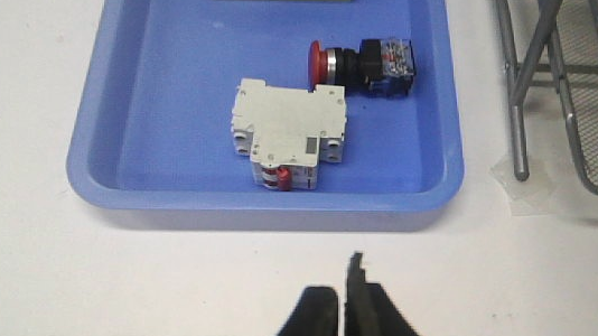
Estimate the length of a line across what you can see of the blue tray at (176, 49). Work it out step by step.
True size ≈ 25.9 cm
Opposite edges: (86, 81), (452, 81)
Size in pixels = 452 - 86 = 366 px
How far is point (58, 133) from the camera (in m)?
0.40
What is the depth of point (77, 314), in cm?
34.6
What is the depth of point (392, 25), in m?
0.46
